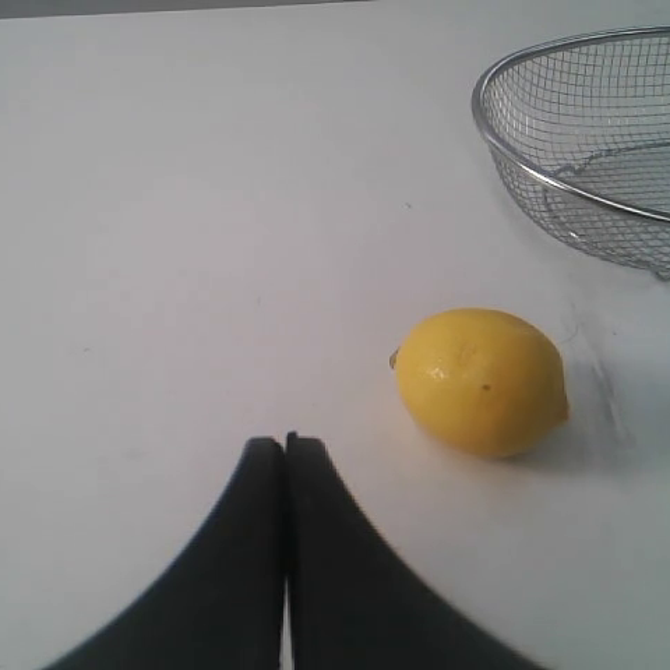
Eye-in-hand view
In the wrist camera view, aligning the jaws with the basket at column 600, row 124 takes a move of 20.5cm right and 2.4cm up.
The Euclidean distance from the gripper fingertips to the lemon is 13.6cm.
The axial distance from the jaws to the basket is 35.1cm.
